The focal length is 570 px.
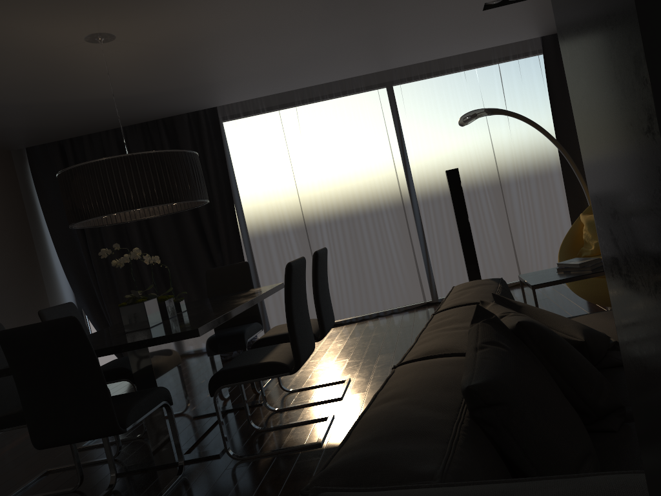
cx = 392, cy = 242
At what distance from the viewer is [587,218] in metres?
4.68

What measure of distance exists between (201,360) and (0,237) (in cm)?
294

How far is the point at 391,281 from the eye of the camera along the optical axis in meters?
6.25

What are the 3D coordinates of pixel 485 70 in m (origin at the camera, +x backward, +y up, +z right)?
(-6.18, 1.88, 1.01)

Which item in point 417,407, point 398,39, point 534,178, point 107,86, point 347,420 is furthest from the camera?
point 534,178

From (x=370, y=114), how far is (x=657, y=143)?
6.10 meters

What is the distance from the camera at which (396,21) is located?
4292 mm

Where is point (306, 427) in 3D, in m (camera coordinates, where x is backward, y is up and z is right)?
(-3.27, -1.06, -0.50)

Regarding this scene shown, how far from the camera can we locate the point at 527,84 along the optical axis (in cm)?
621

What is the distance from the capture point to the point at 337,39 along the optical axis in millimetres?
4415

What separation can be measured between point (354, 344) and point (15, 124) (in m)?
3.45

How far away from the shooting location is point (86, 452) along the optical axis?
3.70 m

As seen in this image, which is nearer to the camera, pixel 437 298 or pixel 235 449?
pixel 235 449

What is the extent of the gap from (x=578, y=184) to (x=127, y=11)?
14.6ft

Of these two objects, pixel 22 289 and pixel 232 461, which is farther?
pixel 22 289

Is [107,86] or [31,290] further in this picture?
[31,290]

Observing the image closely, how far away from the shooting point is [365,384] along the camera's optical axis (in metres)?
3.85

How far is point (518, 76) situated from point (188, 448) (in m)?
4.87

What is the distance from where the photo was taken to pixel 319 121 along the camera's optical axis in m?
6.13

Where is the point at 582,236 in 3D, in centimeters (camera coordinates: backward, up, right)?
(-480, 5, 160)

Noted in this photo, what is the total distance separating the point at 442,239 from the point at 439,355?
466 centimetres

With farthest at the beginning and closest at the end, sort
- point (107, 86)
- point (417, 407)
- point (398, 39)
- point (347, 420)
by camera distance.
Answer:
point (398, 39) → point (107, 86) → point (347, 420) → point (417, 407)

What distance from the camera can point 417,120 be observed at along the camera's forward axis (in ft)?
20.4
